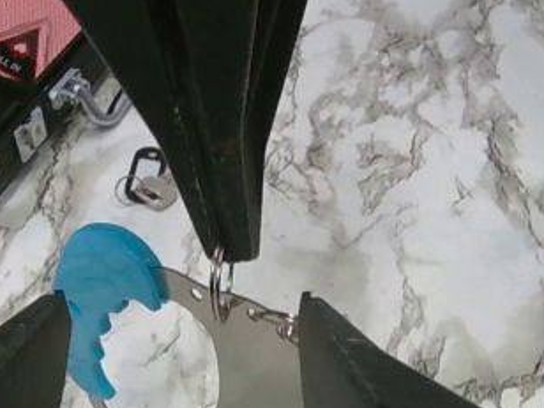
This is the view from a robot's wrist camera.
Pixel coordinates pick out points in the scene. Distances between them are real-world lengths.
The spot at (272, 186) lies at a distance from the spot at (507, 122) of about 0.184 meters.
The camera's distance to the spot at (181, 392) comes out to 0.338 meters.
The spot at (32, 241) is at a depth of 0.393 meters.
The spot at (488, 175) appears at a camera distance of 0.468 meters.
